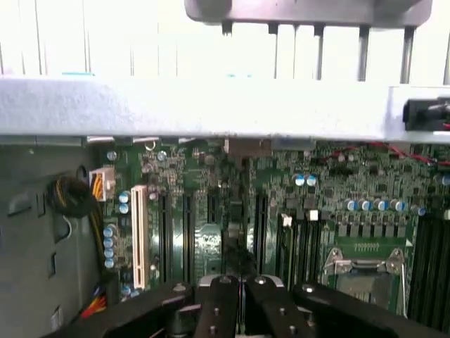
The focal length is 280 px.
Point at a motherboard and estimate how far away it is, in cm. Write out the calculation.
Location: (327, 213)
Opposite edges: (103, 214), (426, 230)
Span in pixels = sqrt((426 - 103)**2 + (230 - 214)**2) = 323 px
Physical span ~ 28.0 cm
Depth = focal length * physical span / span in pixels = 280 * 28.0 / 323 = 24.3 cm
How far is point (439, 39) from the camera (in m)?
0.241
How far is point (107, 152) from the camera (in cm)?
23.0
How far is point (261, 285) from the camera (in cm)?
10.4
